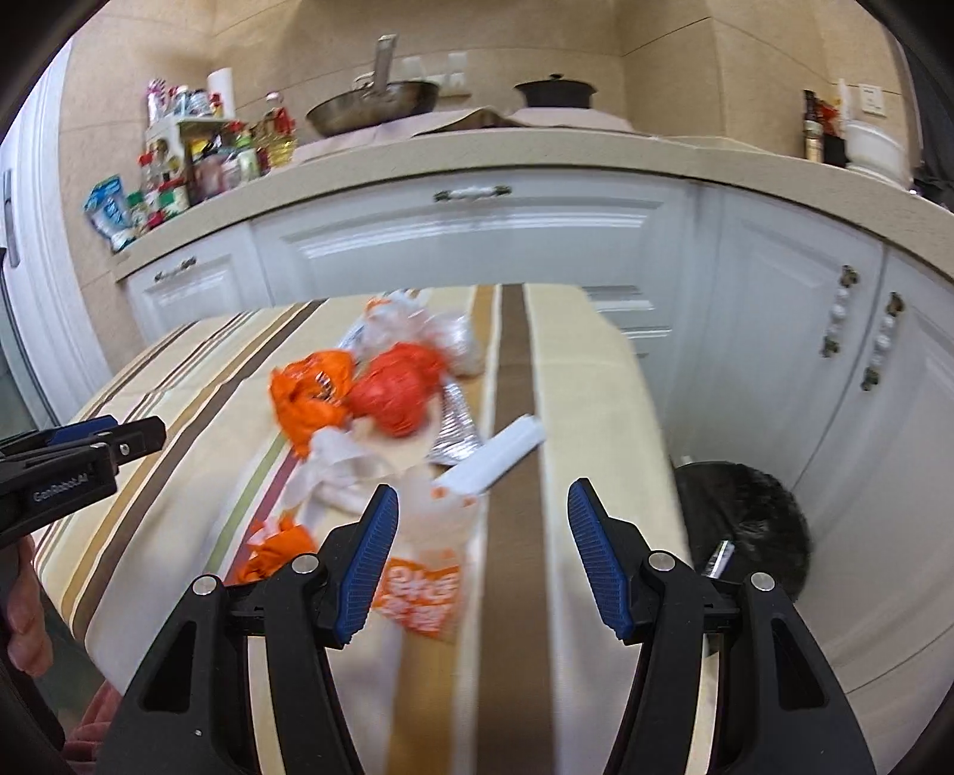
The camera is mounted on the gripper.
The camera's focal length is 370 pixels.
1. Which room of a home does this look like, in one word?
Kitchen
2. How far should the jaws open to grab the white strip seen at x=494, y=456 (cm)?
2.1 centimeters wide.
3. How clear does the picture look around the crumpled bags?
The crumpled bags look somewhat soft and blurry, though the area is well lit.
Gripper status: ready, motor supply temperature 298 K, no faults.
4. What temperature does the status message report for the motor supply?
298 K
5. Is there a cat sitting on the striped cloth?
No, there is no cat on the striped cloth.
